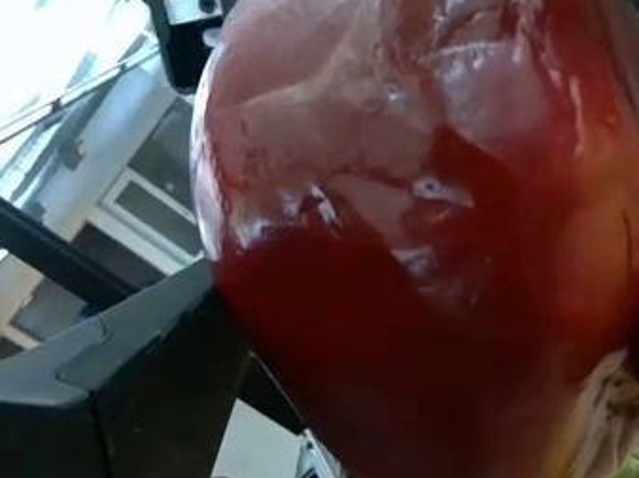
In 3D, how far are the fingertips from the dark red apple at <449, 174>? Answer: approx 0.047 m
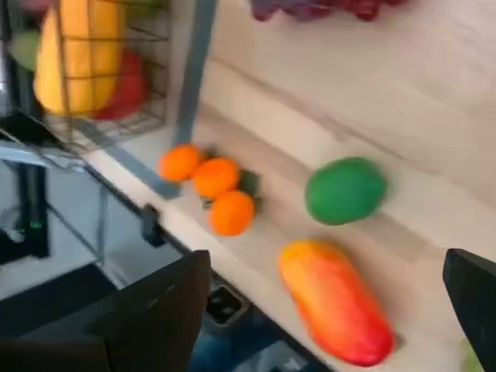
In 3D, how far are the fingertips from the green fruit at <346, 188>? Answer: approx 0.149 m
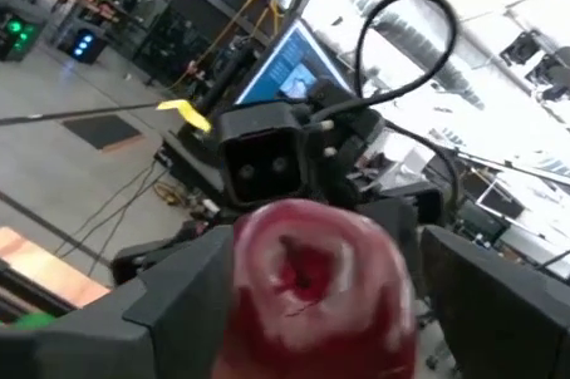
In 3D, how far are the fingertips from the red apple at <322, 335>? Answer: approx 0.023 m
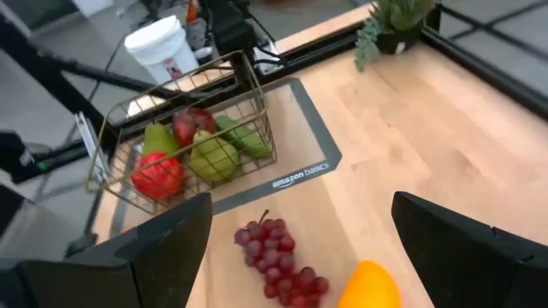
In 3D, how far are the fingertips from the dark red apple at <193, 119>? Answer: approx 0.423 m
